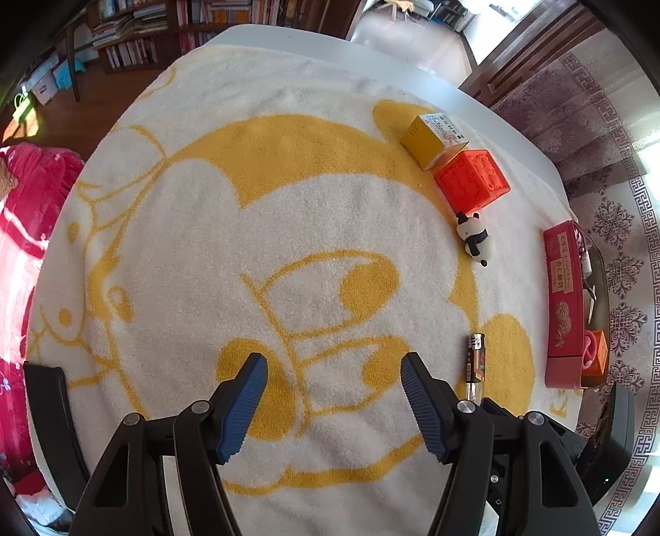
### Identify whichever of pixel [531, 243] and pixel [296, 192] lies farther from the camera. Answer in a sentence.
Pixel [531, 243] lies farther out.

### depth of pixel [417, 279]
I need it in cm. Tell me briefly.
About 20.9 centimeters from the camera.

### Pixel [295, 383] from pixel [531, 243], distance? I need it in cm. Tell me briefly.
Looks like 34.5 centimeters.

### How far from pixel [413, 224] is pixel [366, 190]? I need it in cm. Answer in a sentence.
The distance is about 5.3 centimeters.

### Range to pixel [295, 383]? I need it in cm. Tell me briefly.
Around 16.6 centimeters.

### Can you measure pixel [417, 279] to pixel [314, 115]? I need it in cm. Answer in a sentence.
My estimate is 19.5 centimeters.

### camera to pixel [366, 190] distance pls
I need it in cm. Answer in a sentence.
It's about 21.3 centimeters away.

